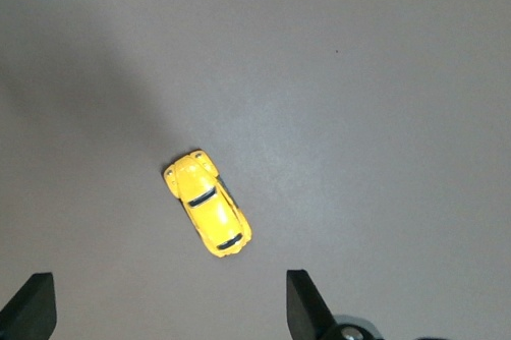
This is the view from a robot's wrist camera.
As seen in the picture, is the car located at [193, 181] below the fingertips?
nope

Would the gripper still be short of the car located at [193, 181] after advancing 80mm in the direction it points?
yep

